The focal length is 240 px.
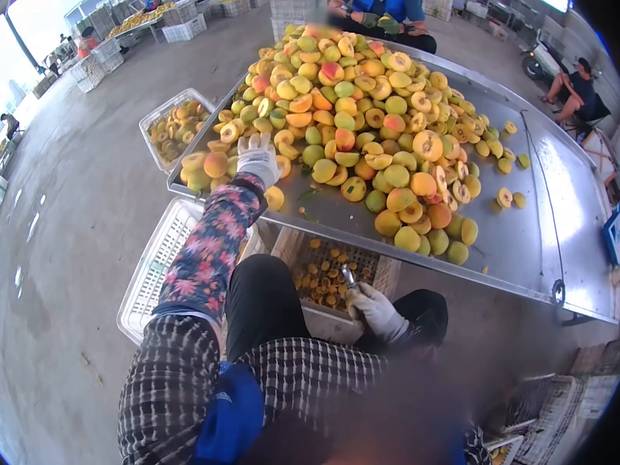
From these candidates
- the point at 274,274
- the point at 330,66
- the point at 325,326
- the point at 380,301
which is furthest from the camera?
the point at 325,326

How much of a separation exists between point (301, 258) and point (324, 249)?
9.7cm

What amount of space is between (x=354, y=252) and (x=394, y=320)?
0.55m

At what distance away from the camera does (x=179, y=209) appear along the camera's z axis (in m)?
0.77

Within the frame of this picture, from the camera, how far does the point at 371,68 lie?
58.3 centimetres

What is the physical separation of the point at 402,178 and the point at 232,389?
499 mm

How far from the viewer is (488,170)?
621mm

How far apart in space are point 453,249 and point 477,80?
43.47 inches

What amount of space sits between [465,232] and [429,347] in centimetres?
29.9

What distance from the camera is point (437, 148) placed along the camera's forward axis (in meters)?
0.50

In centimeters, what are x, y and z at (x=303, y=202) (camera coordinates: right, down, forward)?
(-1.6, -7.4, 59.6)

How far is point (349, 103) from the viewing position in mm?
577

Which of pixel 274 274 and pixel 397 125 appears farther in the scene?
pixel 397 125

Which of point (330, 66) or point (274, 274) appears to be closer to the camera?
point (274, 274)

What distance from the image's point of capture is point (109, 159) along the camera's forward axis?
1182 mm

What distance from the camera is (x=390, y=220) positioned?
52.5cm

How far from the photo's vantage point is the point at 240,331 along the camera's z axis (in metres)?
0.45

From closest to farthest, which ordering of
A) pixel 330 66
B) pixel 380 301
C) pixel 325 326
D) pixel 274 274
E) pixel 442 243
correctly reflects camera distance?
pixel 380 301
pixel 274 274
pixel 442 243
pixel 330 66
pixel 325 326

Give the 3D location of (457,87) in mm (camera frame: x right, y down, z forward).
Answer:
(712, -664, 801)

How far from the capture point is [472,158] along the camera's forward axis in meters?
0.64

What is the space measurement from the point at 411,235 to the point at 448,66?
110.1 cm

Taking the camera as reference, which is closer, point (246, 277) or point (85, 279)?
point (246, 277)

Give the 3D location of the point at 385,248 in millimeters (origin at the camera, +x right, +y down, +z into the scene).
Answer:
(155, 34, 471)
